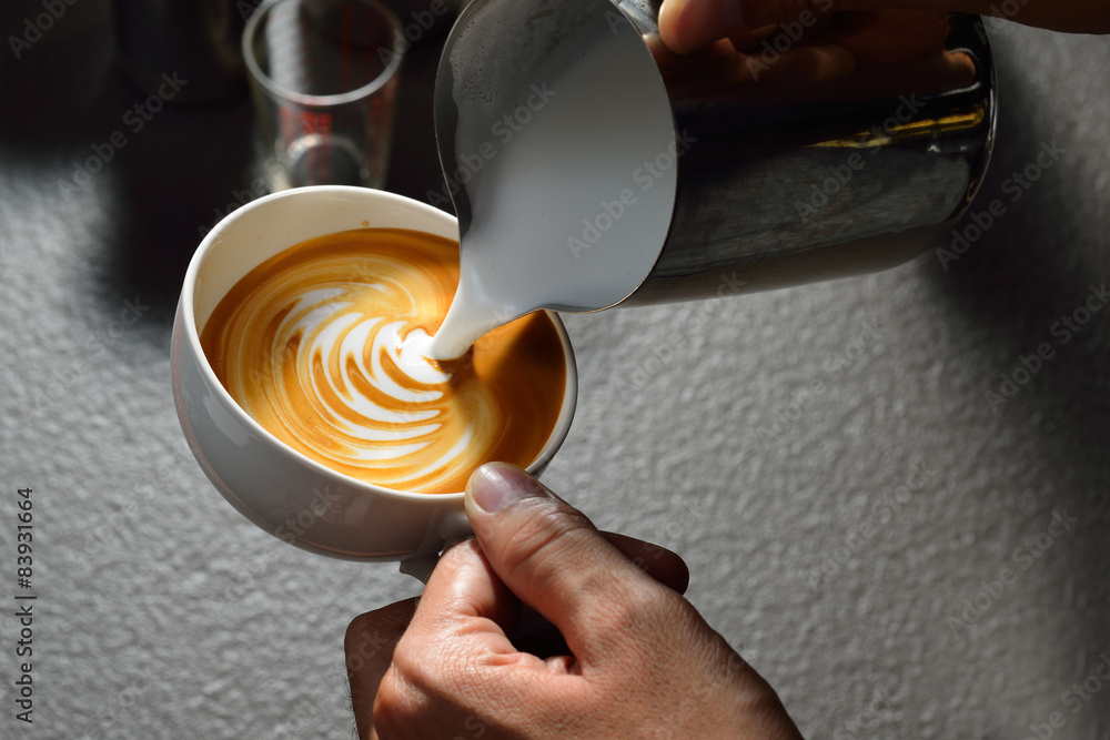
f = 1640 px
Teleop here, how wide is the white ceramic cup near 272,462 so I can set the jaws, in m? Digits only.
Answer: 0.093
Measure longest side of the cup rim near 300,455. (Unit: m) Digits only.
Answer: 0.100
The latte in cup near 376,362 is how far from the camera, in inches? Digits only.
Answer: 17.6
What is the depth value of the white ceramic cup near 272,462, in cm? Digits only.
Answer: 37.6
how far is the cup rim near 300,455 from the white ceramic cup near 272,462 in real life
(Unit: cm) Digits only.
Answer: 0.8
